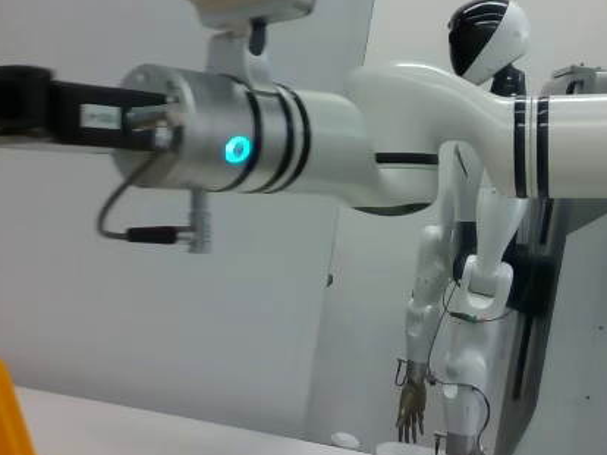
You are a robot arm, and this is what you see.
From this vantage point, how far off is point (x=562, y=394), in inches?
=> around 82.7 in
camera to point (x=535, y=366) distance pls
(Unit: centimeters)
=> around 210.2 cm
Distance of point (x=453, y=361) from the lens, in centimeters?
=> around 195.3 cm
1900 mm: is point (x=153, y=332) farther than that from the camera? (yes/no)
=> no
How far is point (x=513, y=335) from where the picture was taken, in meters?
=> around 2.117 m
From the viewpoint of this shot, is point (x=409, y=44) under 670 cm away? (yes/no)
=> yes
